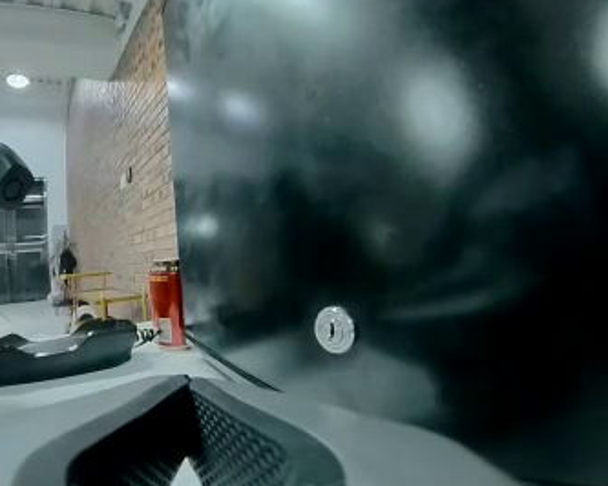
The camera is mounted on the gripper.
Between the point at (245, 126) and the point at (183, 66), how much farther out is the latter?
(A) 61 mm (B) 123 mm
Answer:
A
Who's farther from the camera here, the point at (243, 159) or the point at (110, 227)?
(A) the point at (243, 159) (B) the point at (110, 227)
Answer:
B
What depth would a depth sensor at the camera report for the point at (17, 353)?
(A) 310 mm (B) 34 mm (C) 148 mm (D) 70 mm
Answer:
C
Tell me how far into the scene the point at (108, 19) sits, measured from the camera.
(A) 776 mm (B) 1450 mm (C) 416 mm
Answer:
B
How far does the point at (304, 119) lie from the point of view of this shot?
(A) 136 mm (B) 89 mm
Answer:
A
